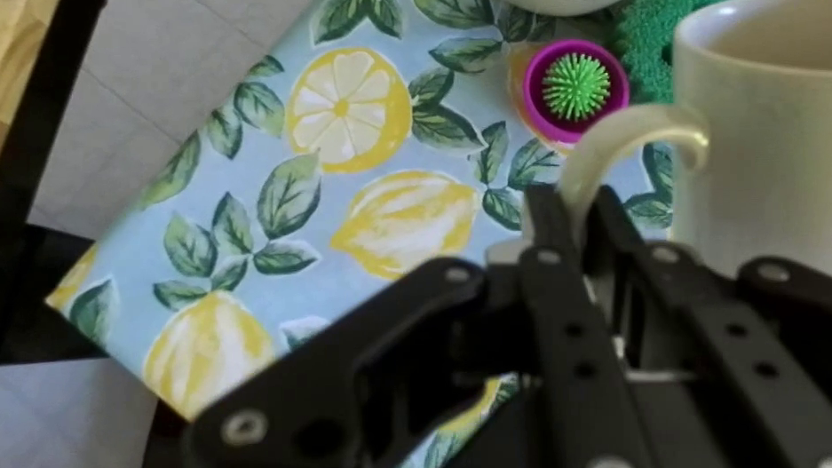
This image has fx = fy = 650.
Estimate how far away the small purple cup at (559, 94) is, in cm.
37.9
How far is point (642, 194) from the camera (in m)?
0.379
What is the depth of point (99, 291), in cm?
35.6
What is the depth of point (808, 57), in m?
0.172
